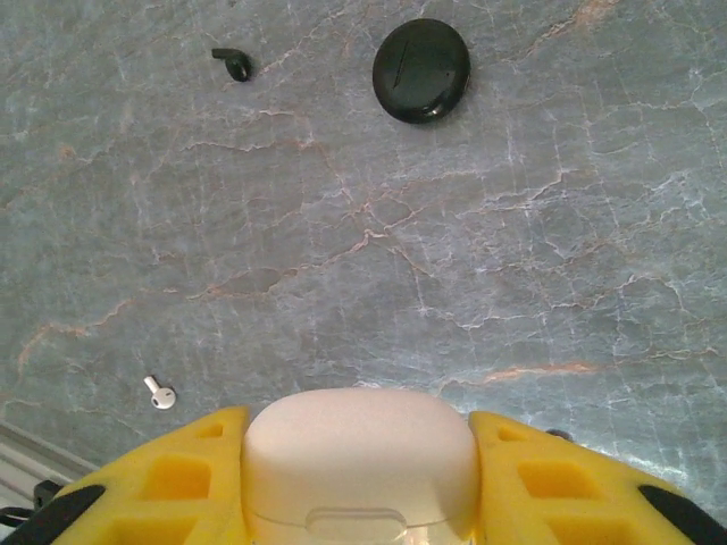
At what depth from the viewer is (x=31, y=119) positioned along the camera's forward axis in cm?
36.7

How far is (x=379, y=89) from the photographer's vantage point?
0.225 meters

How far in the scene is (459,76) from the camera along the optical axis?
0.210 meters

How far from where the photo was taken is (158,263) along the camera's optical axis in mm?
328

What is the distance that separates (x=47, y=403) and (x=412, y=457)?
0.466m

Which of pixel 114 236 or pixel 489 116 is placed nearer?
pixel 489 116

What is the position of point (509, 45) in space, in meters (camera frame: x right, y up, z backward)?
(0.069, 0.108, -0.214)

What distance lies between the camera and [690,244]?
0.195 metres

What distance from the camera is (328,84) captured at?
25.5 centimetres

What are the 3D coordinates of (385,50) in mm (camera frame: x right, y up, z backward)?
(9, 109, -221)

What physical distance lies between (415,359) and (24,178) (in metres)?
0.371

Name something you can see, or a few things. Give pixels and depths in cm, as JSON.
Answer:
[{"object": "closed white case", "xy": [359, 437], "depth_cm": 7.4}, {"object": "black earbud", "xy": [233, 63], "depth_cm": 26.9}, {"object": "table", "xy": [511, 284], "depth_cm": 22.8}, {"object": "white earbud", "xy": [159, 393], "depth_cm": 34.0}]

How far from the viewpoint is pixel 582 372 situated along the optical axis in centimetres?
22.0

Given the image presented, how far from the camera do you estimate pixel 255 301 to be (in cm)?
29.6

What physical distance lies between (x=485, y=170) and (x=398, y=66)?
0.222 ft

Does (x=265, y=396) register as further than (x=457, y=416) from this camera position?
Yes

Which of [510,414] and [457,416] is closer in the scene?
[457,416]

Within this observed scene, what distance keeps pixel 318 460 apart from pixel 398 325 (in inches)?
7.35
